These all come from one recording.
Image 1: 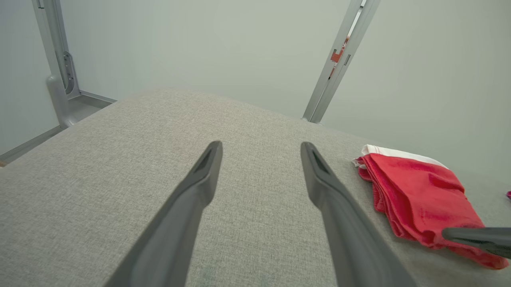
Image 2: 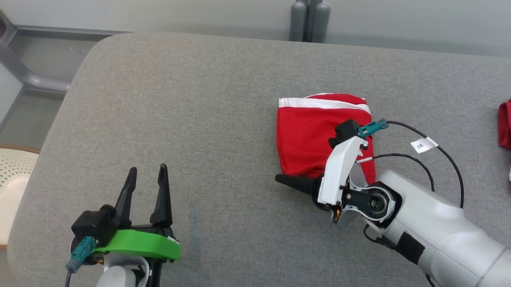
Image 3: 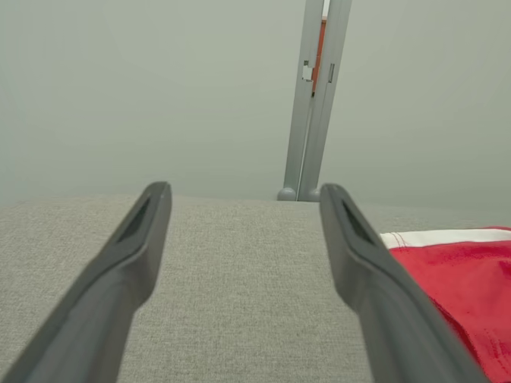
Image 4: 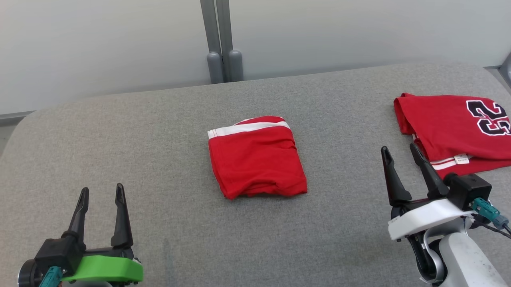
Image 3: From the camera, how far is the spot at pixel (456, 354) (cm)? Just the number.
6.3

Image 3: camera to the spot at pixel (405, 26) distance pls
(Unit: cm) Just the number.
66.2

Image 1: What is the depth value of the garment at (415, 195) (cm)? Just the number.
22.6

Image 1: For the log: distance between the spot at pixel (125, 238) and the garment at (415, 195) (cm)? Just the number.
31.2

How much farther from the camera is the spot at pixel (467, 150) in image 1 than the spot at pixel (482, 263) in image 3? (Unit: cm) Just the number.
42.1

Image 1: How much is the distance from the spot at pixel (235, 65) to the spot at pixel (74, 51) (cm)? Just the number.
67.1

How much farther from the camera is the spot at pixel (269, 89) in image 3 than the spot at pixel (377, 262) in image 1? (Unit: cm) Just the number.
64.5

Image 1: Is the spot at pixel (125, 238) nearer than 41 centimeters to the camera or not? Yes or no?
yes

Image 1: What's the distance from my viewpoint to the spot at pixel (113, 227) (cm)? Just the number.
17.2

